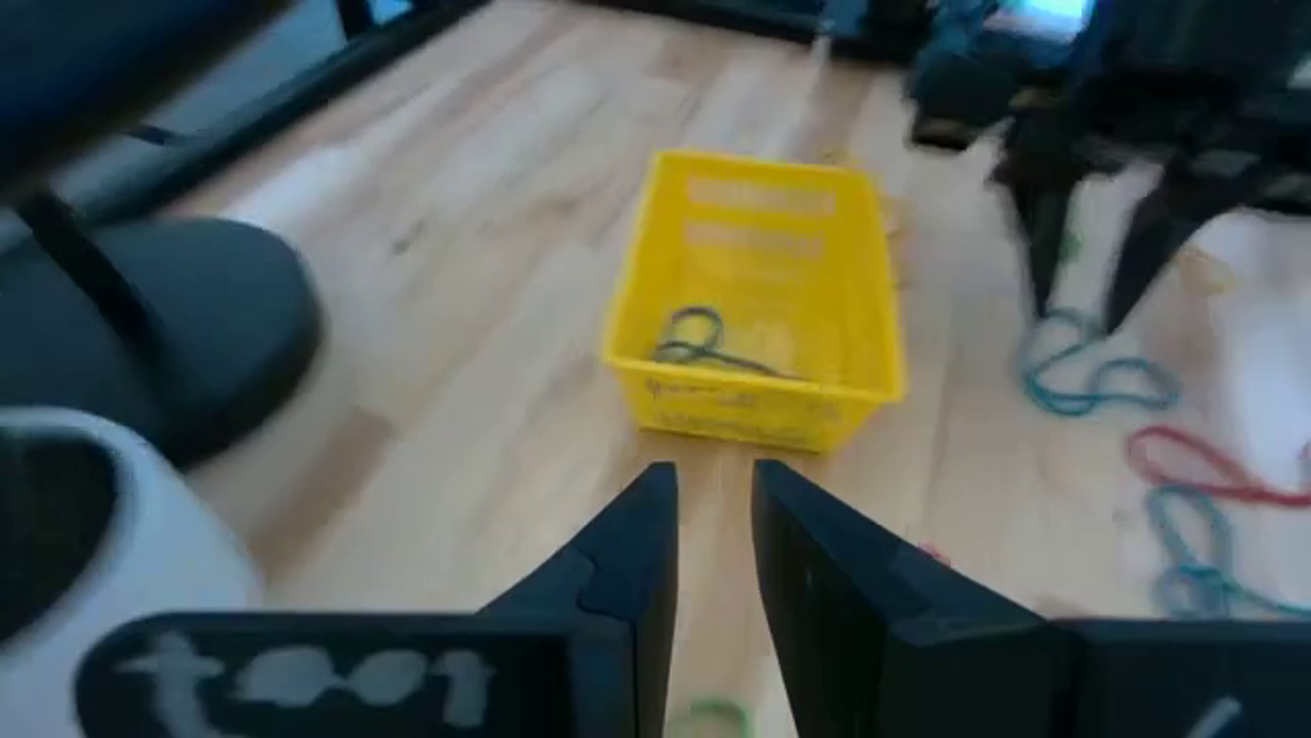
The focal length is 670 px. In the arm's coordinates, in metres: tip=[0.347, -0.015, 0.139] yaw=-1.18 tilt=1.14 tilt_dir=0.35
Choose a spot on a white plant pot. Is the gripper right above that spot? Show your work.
White plant pot: pixel (171, 564)
Spot straight below the gripper: below the picture
Offset right in the picture ≈ -0.145 m
Offset up in the picture ≈ 0.033 m
Picture right, in the arm's axes = (cos(yaw), sin(yaw)) = (cos(-1.18), sin(-1.18)) = (0.381, -0.925)
Picture up, in the arm's axes = (-sin(yaw), cos(yaw)) = (0.925, 0.381)
Move = offset right × picture right + offset up × picture up = -0.145 × (0.381, -0.925) + 0.033 × (0.925, 0.381) = (-0.025, 0.147) m
Goal = tip + move = (0.347, -0.015) + (-0.025, 0.147) = (0.322, 0.132) m
Length of the move = √((-0.025)² + 0.147²) = 0.149 m
Lined up (within 0.02 m)? 0.149 ≥ 0.02, so no
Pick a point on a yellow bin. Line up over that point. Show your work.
Yellow bin: pixel (752, 300)
Spot straight below the gripper: below the picture
Offset right in the picture ≈ 0.050 m
Offset up in the picture ≈ 0.214 m
Picture right, in the arm's axes = (cos(yaw), sin(yaw)) = (cos(-1.18), sin(-1.18)) = (0.381, -0.925)
Picture up, in the arm's axes = (-sin(yaw), cos(yaw)) = (0.925, 0.381)
Move = offset right × picture right + offset up × picture up = 0.050 × (0.381, -0.925) + 0.214 × (0.925, 0.381) = (0.217, 0.035) m
Goal = tip + move = (0.347, -0.015) + (0.217, 0.035) = (0.564, 0.020) m
Length of the move = √(0.217² + 0.035²) = 0.220 m
Lined up already (within 0.02 m)? 0.220 ≥ 0.02, so no
